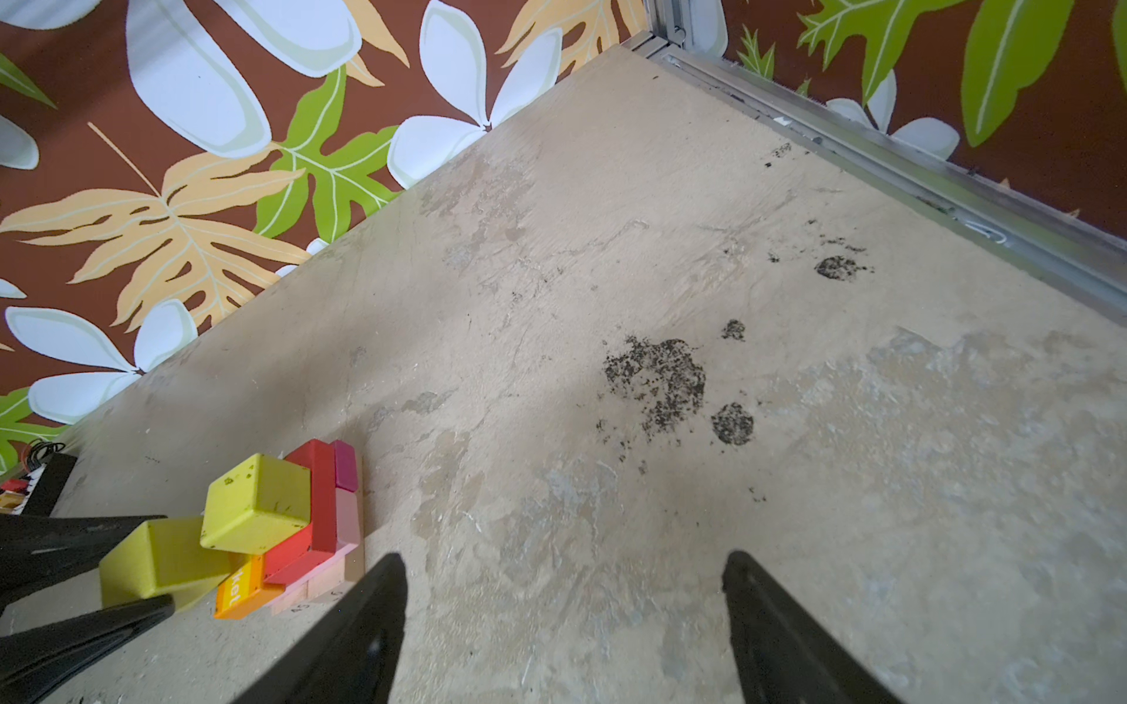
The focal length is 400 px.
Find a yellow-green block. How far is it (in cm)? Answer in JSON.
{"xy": [256, 511], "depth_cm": 16.9}
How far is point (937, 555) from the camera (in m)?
0.139
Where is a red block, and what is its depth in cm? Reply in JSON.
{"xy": [307, 548], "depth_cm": 18.5}
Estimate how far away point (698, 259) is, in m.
0.238
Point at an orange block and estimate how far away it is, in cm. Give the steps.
Location: (244, 592)
Edge pixels: (231, 574), (254, 610)
Apparent span = √((254 - 231)² + (610 - 574)²) = 43 px
Actual span ≈ 2.0 cm
Depth = focal length × actual span / apparent span = 400 × 2.0 / 43 = 18.6 cm
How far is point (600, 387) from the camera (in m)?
0.220
